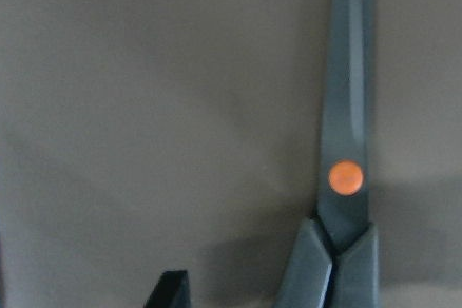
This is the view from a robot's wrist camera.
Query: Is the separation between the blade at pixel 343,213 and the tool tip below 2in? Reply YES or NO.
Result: YES.
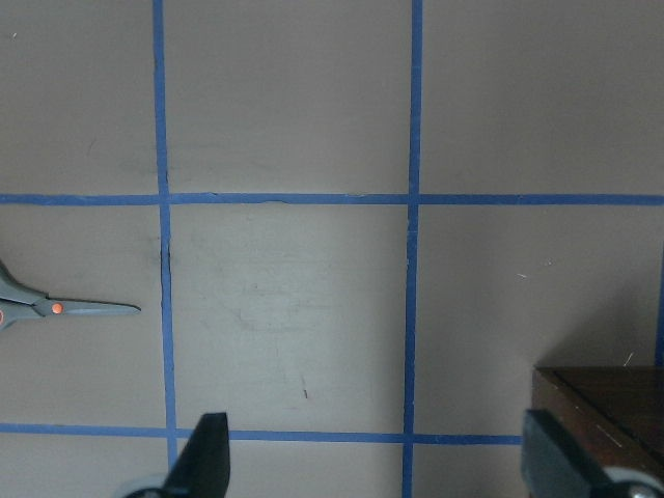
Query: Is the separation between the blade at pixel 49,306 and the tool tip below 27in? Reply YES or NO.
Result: YES.
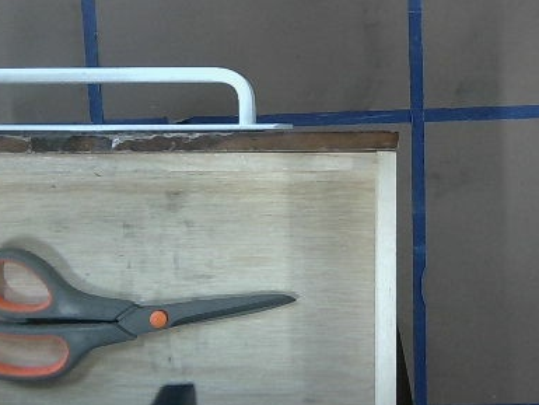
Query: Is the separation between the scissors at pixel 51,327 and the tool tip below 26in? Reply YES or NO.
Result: YES.
